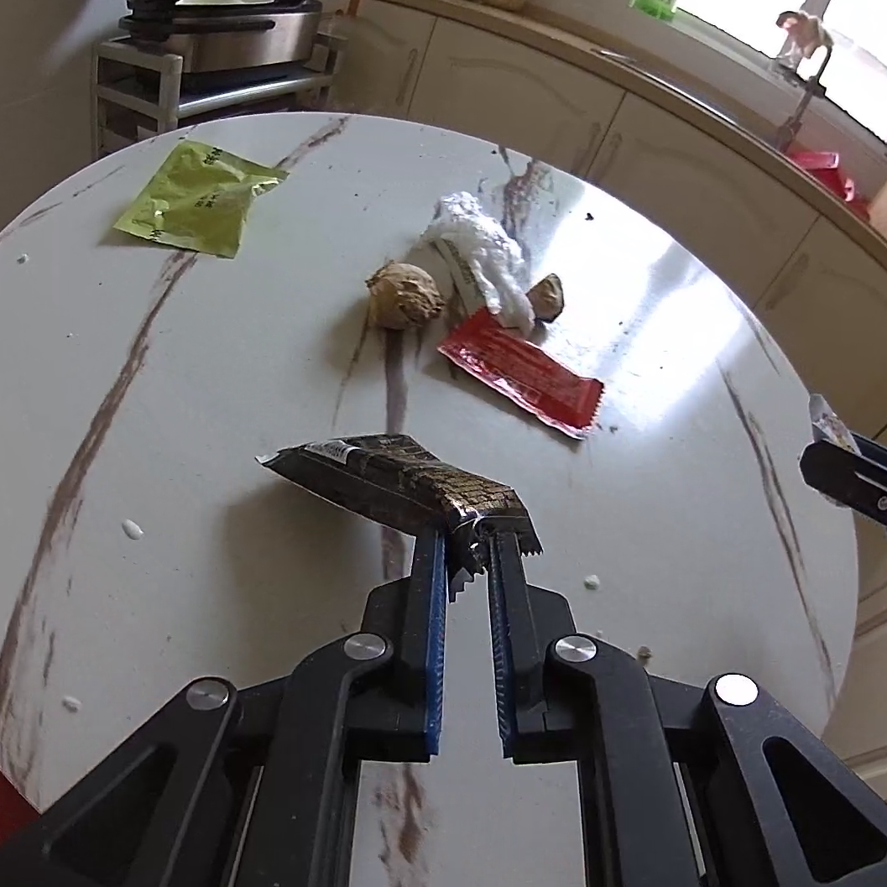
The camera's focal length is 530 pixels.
How far does the red snack wrapper extend at its longest? -> 7.9 cm.
Estimate the camera's range to the red snack wrapper. -> 25.6 cm.
